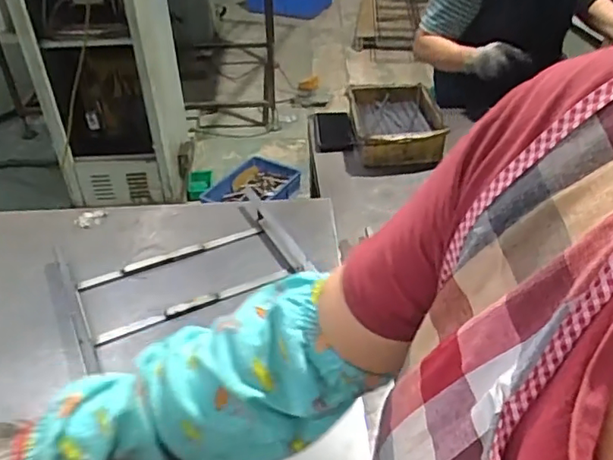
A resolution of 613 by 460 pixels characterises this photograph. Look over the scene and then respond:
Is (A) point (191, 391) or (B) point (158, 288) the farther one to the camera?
(B) point (158, 288)

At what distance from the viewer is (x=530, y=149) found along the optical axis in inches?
10.33

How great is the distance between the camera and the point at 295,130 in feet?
8.759

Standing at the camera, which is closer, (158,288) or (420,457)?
(420,457)

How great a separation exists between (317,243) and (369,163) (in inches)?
16.53

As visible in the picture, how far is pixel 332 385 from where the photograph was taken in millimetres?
378

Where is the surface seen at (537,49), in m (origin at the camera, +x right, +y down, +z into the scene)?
(0.606, -0.473, 1.516)

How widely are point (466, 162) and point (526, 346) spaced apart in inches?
4.09

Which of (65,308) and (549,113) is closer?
(549,113)

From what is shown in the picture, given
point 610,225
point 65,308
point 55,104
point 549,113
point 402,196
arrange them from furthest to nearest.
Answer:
point 55,104 → point 402,196 → point 65,308 → point 549,113 → point 610,225

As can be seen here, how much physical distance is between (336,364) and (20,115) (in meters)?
2.675

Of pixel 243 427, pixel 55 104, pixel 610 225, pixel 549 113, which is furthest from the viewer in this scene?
pixel 55 104

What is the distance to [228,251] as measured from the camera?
759 mm

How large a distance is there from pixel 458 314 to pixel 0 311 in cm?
59.2

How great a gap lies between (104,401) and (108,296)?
0.976ft

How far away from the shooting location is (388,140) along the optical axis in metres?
1.129

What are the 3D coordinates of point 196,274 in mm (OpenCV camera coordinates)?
(-136, 55, 714)

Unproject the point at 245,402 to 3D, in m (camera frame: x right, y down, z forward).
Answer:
(-0.041, 0.115, 0.386)

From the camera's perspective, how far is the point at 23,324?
0.667 meters

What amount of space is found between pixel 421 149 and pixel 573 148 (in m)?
0.919

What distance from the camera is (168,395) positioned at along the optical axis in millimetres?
402

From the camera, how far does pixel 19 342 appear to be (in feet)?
2.116

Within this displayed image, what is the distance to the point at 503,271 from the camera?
25.8 cm
